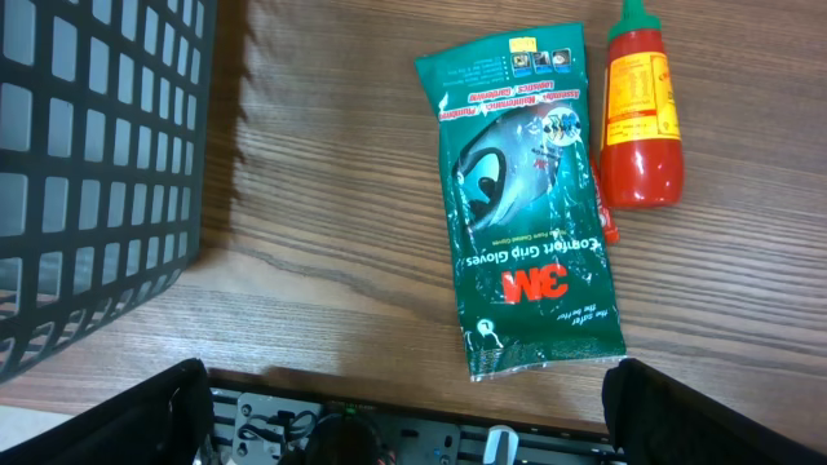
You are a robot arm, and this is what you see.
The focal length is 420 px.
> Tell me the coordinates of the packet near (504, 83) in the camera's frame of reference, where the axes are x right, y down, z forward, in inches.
(2.9, -4.8, 13.4)
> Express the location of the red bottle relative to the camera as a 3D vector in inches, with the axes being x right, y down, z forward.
(6.9, -2.4, 12.7)
